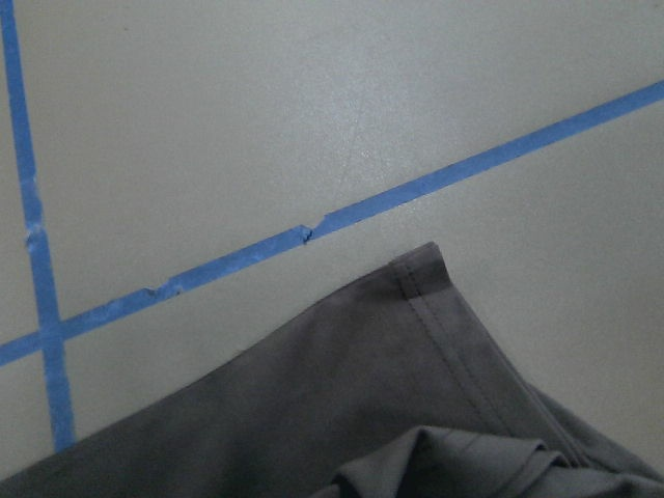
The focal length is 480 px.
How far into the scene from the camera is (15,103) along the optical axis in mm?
289

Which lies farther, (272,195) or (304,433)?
(272,195)

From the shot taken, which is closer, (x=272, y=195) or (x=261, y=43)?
(x=272, y=195)

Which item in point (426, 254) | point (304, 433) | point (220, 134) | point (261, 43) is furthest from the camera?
point (261, 43)

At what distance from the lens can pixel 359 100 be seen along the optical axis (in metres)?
0.27

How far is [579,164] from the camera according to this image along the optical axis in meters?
0.24

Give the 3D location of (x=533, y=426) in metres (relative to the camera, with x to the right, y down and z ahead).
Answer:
(0.077, 0.069, 0.184)

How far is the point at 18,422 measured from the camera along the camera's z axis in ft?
0.67

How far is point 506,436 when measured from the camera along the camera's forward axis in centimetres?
18.4

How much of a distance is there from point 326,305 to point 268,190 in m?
0.07

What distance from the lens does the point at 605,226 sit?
0.22 metres

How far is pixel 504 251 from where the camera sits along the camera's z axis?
220mm

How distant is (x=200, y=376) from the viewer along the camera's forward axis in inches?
8.13

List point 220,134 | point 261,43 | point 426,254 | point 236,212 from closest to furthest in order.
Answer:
point 426,254
point 236,212
point 220,134
point 261,43

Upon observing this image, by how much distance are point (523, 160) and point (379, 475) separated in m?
0.16

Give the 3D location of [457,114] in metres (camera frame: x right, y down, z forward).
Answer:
(0.066, -0.071, 0.256)

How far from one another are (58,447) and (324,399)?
0.369 ft

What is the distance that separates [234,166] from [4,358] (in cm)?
14.0

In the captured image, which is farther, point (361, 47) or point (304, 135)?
point (361, 47)

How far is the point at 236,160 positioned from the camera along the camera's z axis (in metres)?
0.26

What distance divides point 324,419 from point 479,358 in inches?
2.69

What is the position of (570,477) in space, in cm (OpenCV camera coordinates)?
(8.6, 8.3, 17.3)

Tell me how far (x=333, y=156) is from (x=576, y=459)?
0.563ft
